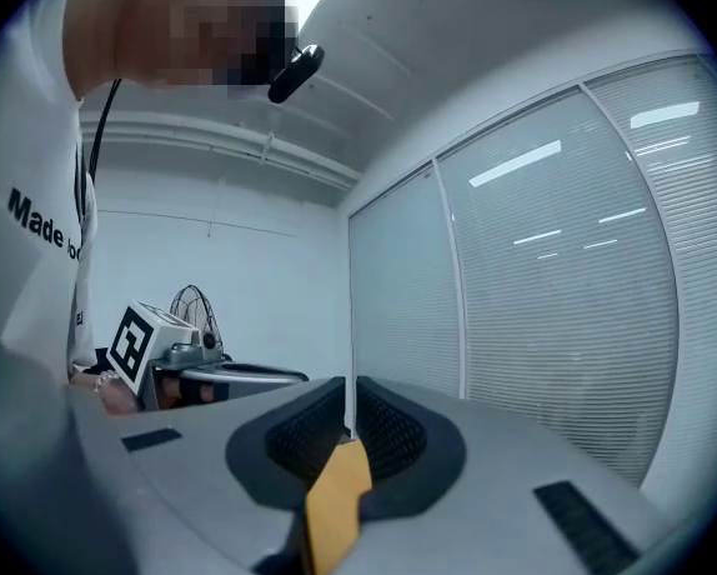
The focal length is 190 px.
camera to the spot at pixel (472,184) distance pls
(Unit: metres) 1.01
camera to the spot at pixel (400,146) distance pls
(Unit: metres) 1.47
camera to the spot at pixel (521,291) distance pls
(Unit: metres) 0.80
camera to the spot at pixel (276,214) distance pls
(Unit: metres) 1.86
